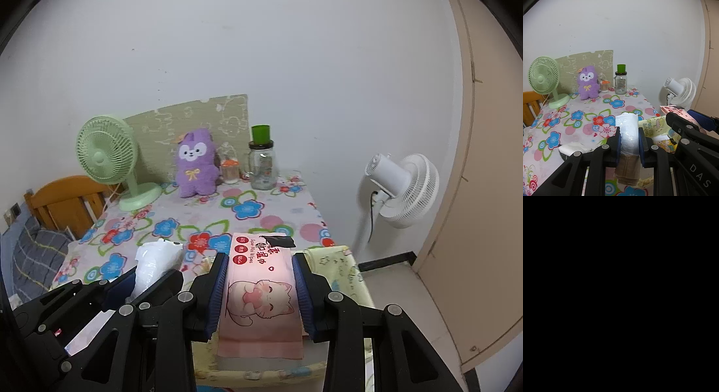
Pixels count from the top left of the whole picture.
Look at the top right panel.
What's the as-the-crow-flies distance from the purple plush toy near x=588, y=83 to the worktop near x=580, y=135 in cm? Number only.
32
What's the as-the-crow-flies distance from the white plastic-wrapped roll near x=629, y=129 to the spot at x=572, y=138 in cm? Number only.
30
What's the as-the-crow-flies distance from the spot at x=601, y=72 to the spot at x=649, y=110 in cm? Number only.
42
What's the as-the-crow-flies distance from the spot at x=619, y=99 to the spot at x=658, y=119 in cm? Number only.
32
